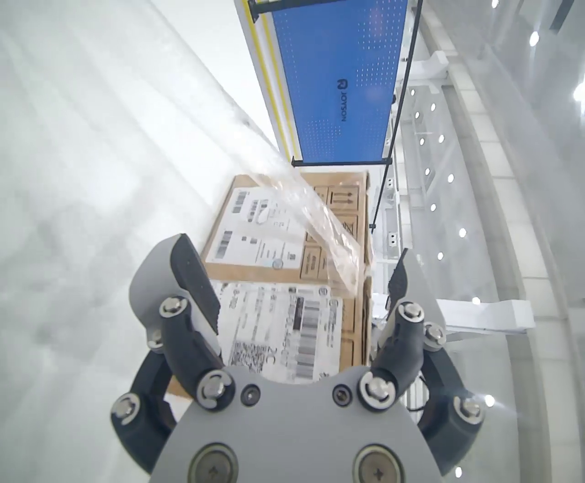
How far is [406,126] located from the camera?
10.802 meters

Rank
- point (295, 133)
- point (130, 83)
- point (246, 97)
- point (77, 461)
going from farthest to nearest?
point (295, 133) > point (246, 97) > point (130, 83) > point (77, 461)

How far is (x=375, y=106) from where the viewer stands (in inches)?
77.66

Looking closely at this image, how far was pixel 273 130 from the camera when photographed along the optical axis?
6.645 ft

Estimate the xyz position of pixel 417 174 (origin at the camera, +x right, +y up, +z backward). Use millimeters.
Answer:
(5529, 3126, -10011)

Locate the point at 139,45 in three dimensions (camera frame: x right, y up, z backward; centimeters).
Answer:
(-54.6, 67.2, -68.9)

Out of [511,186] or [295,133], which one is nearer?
[295,133]

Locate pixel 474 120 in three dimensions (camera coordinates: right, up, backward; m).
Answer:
(6.738, 4.659, -7.918)

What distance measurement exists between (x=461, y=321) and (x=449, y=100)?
960.2 centimetres

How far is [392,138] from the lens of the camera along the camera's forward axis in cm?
224.4

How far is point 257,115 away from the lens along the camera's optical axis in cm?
169.3

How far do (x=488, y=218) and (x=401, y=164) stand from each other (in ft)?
14.530

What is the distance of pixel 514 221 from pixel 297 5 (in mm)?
8325

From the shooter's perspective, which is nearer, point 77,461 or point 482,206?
point 77,461

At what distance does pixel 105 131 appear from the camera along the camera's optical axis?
554 mm

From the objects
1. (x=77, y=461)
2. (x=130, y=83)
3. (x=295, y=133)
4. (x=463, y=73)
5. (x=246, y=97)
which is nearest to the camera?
(x=77, y=461)

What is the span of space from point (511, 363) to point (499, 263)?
2981 millimetres

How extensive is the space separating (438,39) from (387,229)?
9.861 meters

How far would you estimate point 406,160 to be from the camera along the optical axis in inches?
403.92

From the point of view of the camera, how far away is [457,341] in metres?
7.413

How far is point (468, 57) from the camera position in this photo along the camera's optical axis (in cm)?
868.2

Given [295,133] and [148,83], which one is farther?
[295,133]

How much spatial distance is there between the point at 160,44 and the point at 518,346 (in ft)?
29.506
